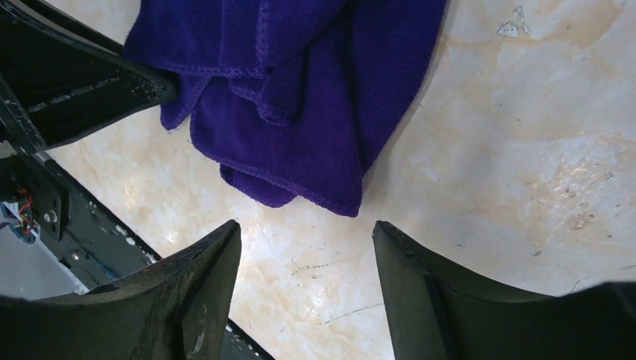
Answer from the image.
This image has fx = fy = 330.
Along the gripper's pointing direction, would the purple towel @ (301, 70) lie beyond a 3 cm advance? Reply YES or NO. YES
Work out how far left or right the purple towel @ (301, 70) is from the claw. Left: 0.4 cm
